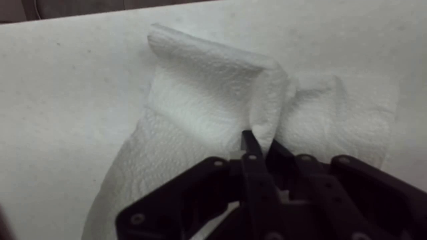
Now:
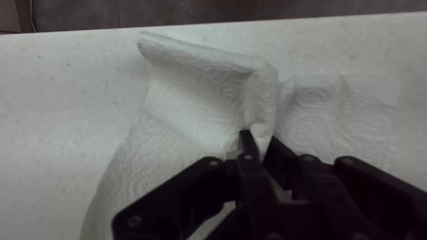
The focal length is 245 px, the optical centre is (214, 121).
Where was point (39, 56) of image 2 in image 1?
[58, 43]
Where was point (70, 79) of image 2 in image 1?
[91, 66]
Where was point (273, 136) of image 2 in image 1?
moved
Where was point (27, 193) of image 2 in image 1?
[54, 183]
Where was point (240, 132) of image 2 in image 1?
moved
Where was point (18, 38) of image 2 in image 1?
[35, 25]
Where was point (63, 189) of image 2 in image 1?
[90, 178]
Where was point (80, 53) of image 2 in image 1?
[100, 38]
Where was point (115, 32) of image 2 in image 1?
[136, 13]
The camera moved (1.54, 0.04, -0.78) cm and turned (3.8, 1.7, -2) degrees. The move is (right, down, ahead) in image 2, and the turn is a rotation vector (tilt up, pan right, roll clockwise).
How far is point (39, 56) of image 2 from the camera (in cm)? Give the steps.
Same point in image 1: (58, 43)
Lens distortion: small
Without the rotation = (58, 43) rotated by (-3.8, -1.7, 2) degrees = (53, 54)
Disparity in x = 53 - 39 = 14 px
Pixels from centre = 53 - 214 = -161 px
Depth = (focal length × move right - pixels from centre × move ahead) / disparity = (245 × 1.54 - (-161) × (-0.78)) / 14 = (377.3 - 125.58) / 14 = 251.72 / 14 = 18.0 cm
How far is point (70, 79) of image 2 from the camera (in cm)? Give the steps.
Same point in image 1: (91, 66)
Lens distortion: small
Without the rotation = (91, 66) rotated by (-3.8, -1.7, 2) degrees = (85, 78)
Disparity in x = 85 - 70 = 15 px
Pixels from centre = 85 - 214 = -129 px
Depth = (focal length × move right - pixels from centre × move ahead) / disparity = (245 × 1.54 - (-129) × (-0.78)) / 15 = (377.3 - 100.62) / 15 = 276.68 / 15 = 18.4 cm
